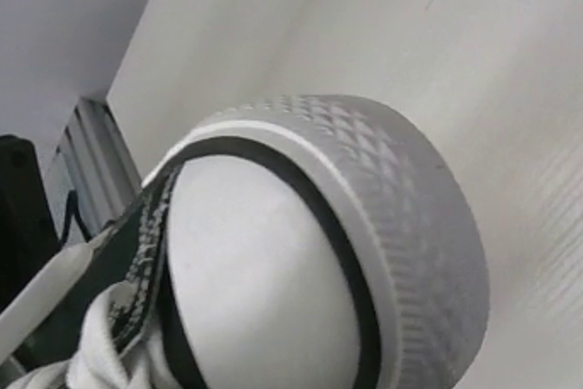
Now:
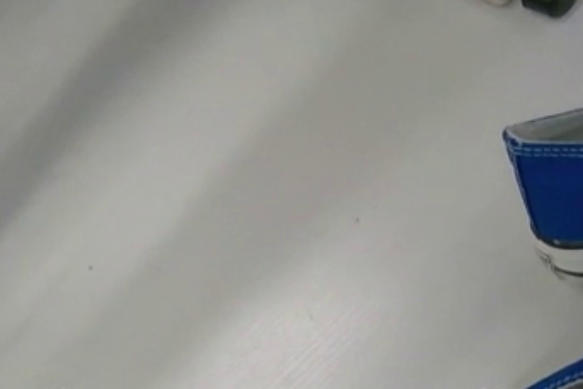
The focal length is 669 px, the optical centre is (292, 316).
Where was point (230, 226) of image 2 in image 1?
[493, 172]
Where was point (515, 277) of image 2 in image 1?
out of view
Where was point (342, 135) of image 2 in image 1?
out of view
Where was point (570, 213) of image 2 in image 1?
out of view
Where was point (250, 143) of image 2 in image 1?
[515, 41]
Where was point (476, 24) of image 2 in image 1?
out of view
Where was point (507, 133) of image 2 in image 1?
out of view
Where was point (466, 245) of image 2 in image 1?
out of view
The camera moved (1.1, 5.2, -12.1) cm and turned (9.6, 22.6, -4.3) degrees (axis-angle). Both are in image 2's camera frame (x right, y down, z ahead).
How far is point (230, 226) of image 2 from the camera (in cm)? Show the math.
Same point in image 1: (493, 172)
Lens distortion: small
Without the rotation = (493, 172) rotated by (-9.6, -22.6, 4.3) degrees = (227, 296)
Shift in y = 296 - 226 = 70 px
Pixels from centre = 296 - 316 = -20 px
Depth = (focal length * move down - pixels from centre * move ahead) / shift = (669 * 5.2 - (-20) * (-12.1)) / 70 = (3478.8 - 242) / 70 = 3236.8 / 70 = 46.2 cm
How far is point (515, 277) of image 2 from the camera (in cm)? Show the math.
Same point in image 1: out of view, so can't triangulate
Estimated depth ≈ 36.7 cm
